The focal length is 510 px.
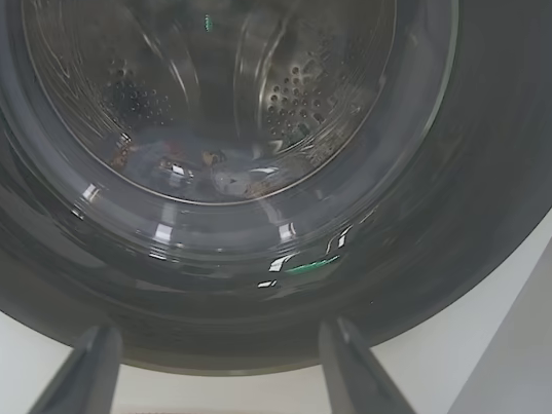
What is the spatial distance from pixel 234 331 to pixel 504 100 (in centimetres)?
24.2

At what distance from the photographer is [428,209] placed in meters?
0.35

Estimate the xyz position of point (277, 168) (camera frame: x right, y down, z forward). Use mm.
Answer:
(2, -28, 378)

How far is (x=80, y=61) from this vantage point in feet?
1.08

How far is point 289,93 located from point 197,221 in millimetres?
115

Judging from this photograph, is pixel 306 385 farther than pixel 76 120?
Yes

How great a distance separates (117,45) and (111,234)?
0.13 metres

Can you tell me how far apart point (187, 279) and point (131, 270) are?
1.66 inches

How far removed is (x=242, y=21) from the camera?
0.33 metres

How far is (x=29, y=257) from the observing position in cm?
33.3

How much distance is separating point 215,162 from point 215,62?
0.07m

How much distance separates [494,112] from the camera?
12.85 inches

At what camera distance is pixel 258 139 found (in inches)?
14.61

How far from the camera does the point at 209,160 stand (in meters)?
0.38

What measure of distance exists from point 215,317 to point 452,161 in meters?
0.20

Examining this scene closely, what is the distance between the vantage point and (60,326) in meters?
0.36

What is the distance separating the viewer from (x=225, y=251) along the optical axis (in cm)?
38.0

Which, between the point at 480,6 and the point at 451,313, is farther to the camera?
the point at 451,313

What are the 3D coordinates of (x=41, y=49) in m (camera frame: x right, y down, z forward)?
(-0.149, -0.101, 0.317)

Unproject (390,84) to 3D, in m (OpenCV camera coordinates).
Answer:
(0.074, -0.079, 0.338)
